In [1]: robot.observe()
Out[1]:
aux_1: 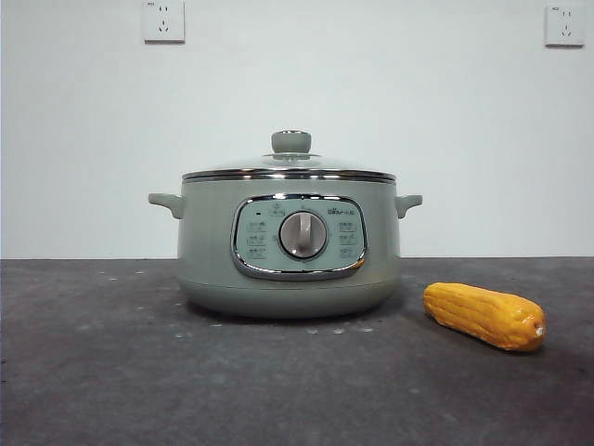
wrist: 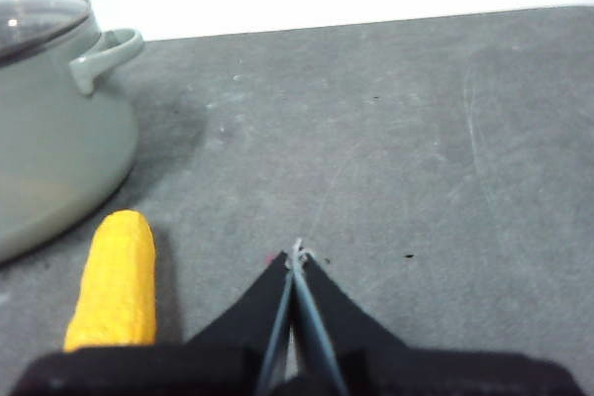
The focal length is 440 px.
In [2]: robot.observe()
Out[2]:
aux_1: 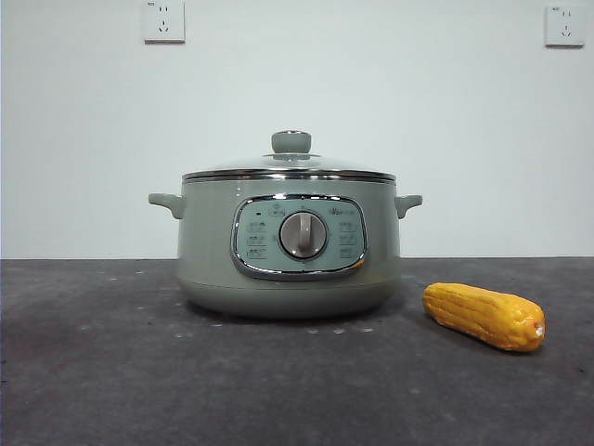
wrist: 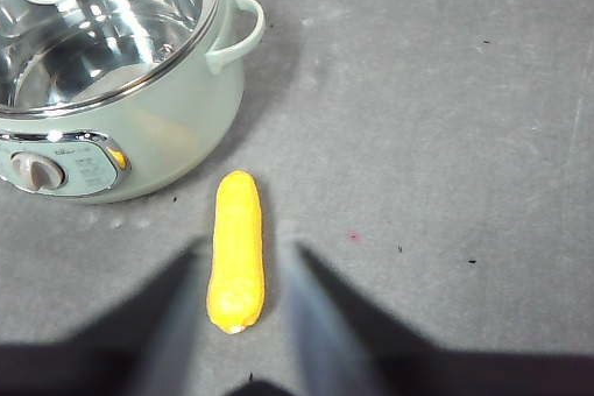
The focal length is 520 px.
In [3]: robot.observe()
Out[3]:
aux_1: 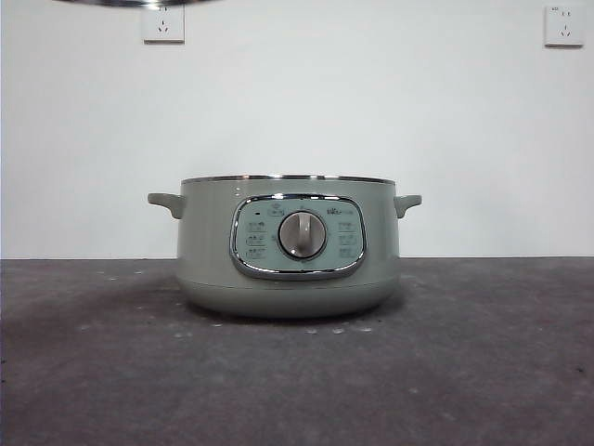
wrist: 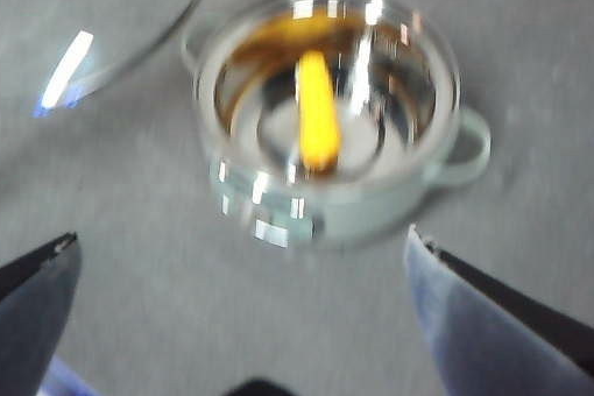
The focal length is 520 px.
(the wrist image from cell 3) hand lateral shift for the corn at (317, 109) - Right by 6.7 centimetres.
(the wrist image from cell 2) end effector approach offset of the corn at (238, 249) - 22.0 centimetres.
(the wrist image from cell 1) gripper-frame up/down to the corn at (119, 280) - Down by 7.0 centimetres.
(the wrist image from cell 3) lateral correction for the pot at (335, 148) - Right.
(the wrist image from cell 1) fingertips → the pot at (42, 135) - 23.0 centimetres.
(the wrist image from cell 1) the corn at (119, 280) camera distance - 24.5 centimetres.
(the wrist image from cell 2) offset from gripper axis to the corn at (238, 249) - Left by 1.0 centimetres / down by 14.1 centimetres.
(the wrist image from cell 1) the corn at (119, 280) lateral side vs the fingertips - Left.
